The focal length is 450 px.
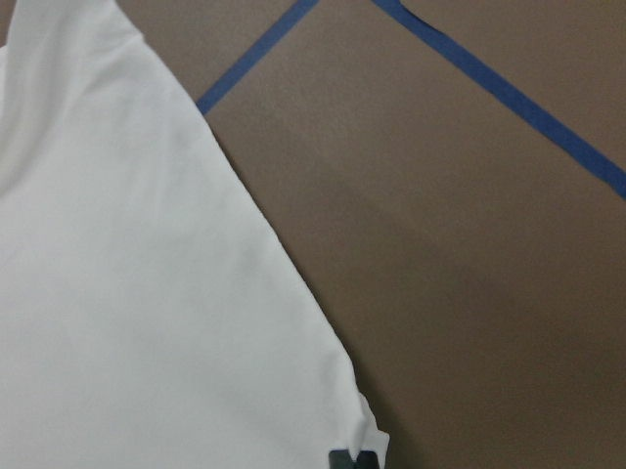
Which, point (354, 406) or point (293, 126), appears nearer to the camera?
point (354, 406)

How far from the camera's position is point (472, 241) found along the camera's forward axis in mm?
213

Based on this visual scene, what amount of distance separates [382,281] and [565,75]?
0.133 meters

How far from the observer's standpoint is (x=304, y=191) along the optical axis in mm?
235

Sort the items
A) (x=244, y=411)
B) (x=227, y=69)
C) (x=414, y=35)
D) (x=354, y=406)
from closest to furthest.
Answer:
(x=354, y=406) → (x=244, y=411) → (x=414, y=35) → (x=227, y=69)

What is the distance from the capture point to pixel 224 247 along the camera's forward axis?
232mm

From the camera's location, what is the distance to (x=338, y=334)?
0.218 metres

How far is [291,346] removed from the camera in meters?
0.217

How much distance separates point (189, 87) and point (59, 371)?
17.1 cm

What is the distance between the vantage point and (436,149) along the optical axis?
0.737 ft

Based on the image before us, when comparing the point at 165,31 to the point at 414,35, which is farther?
the point at 165,31

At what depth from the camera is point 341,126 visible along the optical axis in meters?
0.237

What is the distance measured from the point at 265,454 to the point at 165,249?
0.112 m

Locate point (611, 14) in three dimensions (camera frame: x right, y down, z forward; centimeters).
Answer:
(14.5, -10.7, 21.8)

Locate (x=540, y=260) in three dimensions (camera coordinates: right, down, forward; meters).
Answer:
(0.103, 0.012, 0.206)

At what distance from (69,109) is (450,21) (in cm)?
22.0

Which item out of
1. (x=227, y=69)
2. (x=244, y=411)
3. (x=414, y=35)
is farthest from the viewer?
(x=227, y=69)

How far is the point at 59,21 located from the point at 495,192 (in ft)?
0.933

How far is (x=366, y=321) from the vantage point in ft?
0.711

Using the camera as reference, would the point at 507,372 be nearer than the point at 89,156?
Yes

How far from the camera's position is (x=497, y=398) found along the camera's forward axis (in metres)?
0.199

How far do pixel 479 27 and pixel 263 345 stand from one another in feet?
0.636

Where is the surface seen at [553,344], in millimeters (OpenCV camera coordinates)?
(104, 49, 198)
